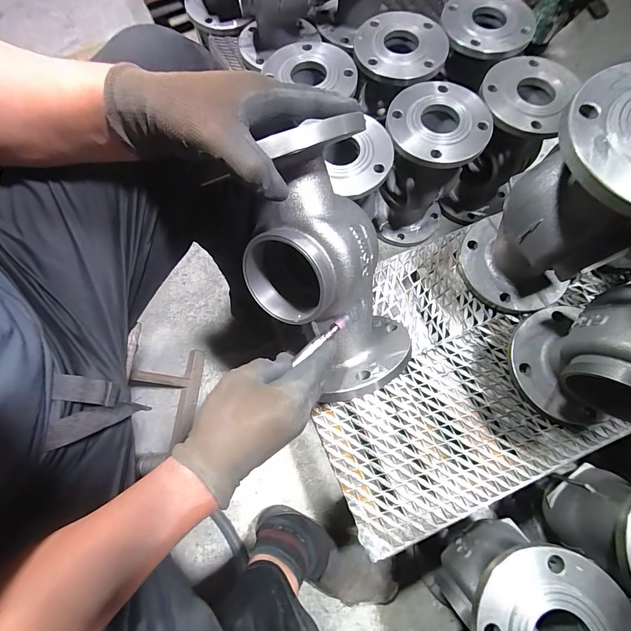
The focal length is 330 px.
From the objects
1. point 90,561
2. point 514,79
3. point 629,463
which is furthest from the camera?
point 514,79

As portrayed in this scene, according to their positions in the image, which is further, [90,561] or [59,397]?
[59,397]

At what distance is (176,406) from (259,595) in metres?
0.418

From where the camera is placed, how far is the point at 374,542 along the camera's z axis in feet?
1.460

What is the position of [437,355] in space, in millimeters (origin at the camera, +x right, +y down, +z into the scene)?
(194, 64, 525)

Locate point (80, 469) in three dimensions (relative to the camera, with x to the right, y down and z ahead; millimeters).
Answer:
(-243, 159, 339)

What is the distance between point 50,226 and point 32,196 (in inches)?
1.24

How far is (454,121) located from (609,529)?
66.8cm

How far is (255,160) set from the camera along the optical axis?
9.97 inches

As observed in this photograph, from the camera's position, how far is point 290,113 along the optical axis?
278mm

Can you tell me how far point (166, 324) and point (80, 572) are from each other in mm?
591

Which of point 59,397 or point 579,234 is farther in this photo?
point 579,234

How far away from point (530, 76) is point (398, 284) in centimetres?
46.7

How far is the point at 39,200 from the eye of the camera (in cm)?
33.2

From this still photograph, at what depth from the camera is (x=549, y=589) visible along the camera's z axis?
14.17 inches

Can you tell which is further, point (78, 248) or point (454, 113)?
point (454, 113)

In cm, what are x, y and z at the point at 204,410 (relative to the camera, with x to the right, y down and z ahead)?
(-9.4, 8.1, 27.9)

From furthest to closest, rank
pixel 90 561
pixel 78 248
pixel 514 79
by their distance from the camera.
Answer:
pixel 514 79 > pixel 78 248 > pixel 90 561

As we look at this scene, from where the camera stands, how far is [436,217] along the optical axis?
80.9 centimetres

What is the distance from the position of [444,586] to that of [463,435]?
220mm

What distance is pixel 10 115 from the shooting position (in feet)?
0.864

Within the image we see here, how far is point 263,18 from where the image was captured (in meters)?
0.635

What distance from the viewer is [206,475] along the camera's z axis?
0.823 feet
